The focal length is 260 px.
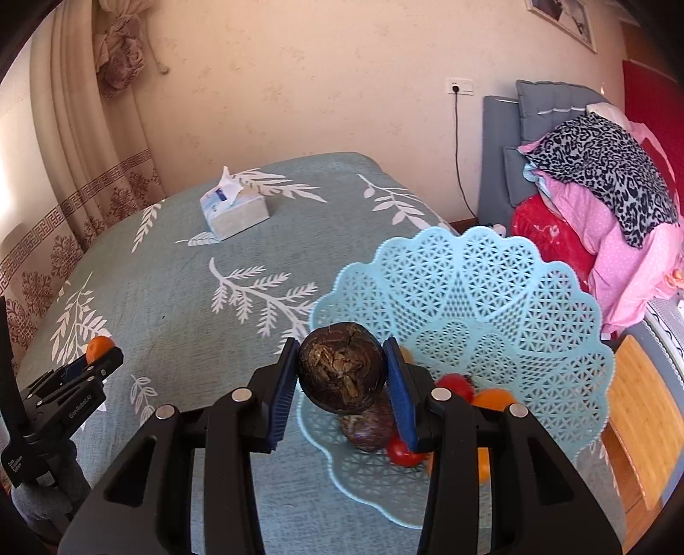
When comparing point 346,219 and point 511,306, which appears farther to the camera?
point 346,219

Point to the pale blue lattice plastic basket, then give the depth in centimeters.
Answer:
(491, 299), 19.8 centimeters

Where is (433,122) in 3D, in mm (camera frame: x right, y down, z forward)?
(480, -800, 1094)

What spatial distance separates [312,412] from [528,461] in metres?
0.122

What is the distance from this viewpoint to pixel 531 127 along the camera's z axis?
36.92 inches

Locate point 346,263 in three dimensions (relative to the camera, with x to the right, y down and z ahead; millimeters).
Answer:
(8, -19, 297)

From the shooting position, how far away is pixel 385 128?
3.567 ft

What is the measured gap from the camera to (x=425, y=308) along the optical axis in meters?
0.217

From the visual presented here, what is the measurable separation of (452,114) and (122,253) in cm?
147.5

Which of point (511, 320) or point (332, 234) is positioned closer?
point (511, 320)

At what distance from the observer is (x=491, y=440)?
0.199 ft

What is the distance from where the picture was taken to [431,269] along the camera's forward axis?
21.7 centimetres

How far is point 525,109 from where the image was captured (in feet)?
2.895

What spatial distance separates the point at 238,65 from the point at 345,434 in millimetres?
1245

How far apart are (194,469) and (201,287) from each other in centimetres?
22.1

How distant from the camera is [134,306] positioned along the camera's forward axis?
0.294 m

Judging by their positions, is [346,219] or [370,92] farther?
[370,92]

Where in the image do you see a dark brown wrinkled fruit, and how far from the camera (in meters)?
[340, 372], 0.098 meters

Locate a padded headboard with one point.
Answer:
(551, 106)

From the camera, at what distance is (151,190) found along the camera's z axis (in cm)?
91.2
